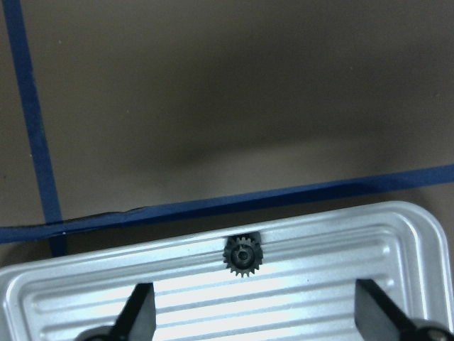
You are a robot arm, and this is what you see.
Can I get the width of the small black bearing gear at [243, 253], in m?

Around 0.021 meters

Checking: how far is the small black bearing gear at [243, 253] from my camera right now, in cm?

Around 17.7 centimeters

